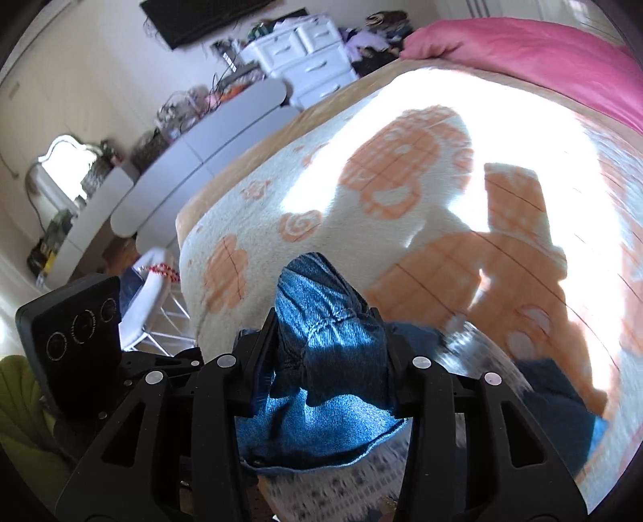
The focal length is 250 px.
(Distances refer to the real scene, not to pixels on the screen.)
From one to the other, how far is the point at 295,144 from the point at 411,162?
0.912ft

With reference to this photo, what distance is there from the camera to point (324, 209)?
329 mm

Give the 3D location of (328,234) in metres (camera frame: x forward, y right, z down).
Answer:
(0.299, 0.008, -0.027)

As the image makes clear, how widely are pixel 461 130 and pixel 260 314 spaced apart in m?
0.400

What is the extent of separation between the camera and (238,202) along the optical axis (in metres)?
0.440

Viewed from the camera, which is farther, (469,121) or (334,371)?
(469,121)

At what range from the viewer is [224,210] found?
0.444 meters

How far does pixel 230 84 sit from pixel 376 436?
4.861ft

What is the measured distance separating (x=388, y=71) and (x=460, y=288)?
2.594 feet

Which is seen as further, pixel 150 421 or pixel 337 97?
pixel 337 97

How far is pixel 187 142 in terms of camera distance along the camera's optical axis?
985 millimetres

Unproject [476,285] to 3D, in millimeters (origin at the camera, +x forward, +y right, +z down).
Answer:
(188, 138, 26)

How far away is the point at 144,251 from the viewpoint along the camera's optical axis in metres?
1.092

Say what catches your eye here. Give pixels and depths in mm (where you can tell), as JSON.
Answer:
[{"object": "grey curved dresser", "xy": [169, 169], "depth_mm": 993}, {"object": "white wire rack", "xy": [153, 297]}, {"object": "pants", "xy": [326, 341], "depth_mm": 91}]

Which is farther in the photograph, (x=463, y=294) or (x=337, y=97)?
(x=337, y=97)

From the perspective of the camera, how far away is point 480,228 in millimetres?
216

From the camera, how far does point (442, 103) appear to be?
37.7 cm

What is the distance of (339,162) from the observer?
38.1cm
